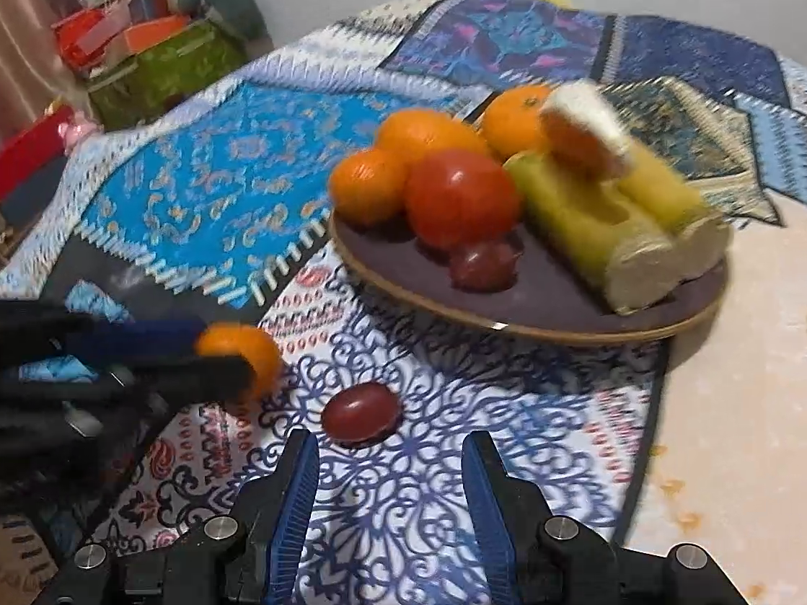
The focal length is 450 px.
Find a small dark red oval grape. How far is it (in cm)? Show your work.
Position in the image: (362, 412)
Edge pixels: (350, 387), (374, 444)
Apparent size = sqrt((374 - 350)^2 + (444 - 387)^2) = 62 px
Actual size: about 2.2 cm
Depth = focal length * actual size / apparent size = 450 * 2.2 / 62 = 16.0 cm
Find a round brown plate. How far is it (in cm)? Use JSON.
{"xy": [501, 326], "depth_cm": 13.3}
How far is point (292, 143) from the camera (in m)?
0.302
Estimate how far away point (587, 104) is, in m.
0.129
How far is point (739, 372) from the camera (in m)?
0.141
